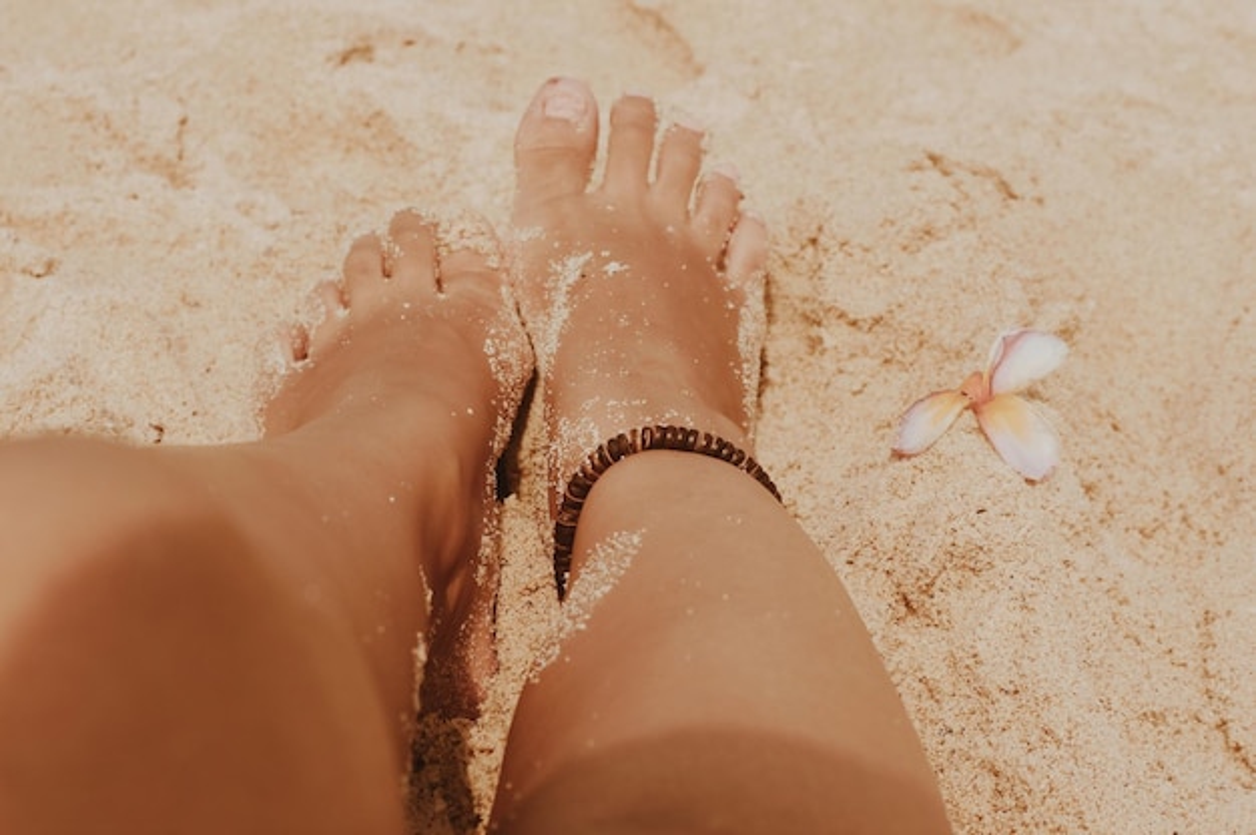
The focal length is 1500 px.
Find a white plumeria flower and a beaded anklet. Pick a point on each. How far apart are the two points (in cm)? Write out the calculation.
White plumeria flower: at (996, 406), depth ~ 52.9 cm
Beaded anklet: at (626, 450), depth ~ 52.1 cm
Gap across the image ~ 13.1 cm
Depth gap = 52.9 - 52.1 = 0.8 cm
Total distance = sqrt(gap across the image**2 + depth gap**2) = sqrt(13.1**2 + 0.8**2) = 13.1 cm
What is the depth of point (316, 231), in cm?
61.4
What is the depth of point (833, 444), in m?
0.564
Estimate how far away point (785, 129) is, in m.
0.638
